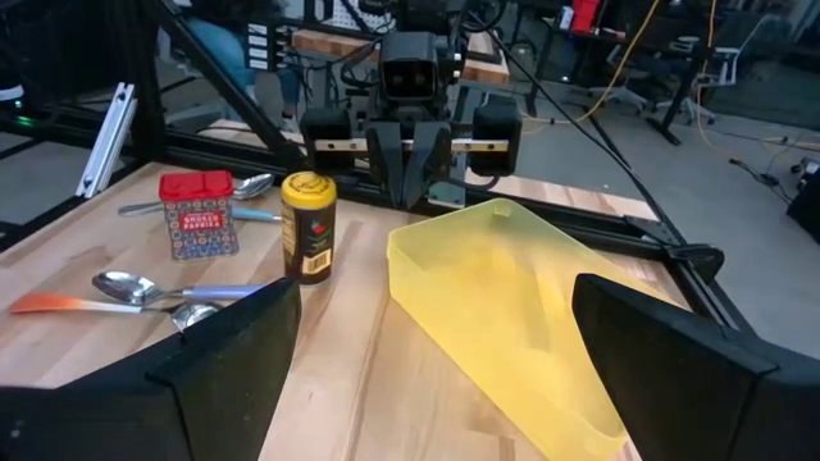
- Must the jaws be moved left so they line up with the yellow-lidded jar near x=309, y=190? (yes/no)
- Yes.
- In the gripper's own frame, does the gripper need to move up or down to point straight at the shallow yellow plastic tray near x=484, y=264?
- Go down.
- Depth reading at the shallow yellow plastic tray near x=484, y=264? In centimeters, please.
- 50.0cm.
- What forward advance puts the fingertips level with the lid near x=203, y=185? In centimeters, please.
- 29.8cm from the fingertips.
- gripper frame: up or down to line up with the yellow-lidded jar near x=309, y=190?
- Move down.
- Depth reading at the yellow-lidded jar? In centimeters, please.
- Around 37.2cm.
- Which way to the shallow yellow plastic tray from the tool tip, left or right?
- Pretty sure it's right.
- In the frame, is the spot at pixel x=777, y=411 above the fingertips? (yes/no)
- No.
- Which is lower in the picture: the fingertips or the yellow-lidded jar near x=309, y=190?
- The fingertips are lower in the picture.
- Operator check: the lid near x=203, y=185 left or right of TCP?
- Easy: left.
